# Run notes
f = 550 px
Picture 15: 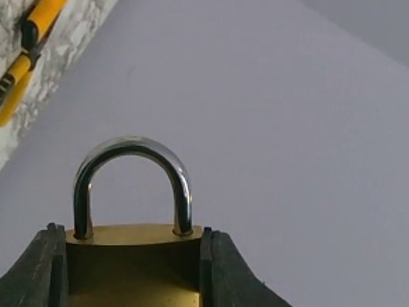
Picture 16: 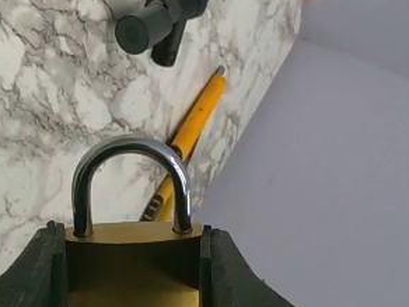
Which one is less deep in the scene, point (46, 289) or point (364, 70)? Point (46, 289).
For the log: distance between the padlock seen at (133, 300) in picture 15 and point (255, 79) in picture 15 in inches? 30.5 inches.
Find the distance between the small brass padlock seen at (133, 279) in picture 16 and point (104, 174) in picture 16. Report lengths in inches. 14.4 inches.
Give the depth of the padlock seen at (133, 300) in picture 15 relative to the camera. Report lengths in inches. 5.4 inches.
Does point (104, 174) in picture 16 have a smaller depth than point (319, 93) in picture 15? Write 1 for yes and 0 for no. 1
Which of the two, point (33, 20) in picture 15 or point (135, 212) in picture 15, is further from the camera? Point (135, 212) in picture 15.
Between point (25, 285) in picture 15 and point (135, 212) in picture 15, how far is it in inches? 28.3 inches.
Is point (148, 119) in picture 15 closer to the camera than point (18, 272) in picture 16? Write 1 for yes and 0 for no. 0
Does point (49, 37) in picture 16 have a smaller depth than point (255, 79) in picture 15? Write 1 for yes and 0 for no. 1
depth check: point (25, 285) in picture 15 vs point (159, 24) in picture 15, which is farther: Point (159, 24) in picture 15.
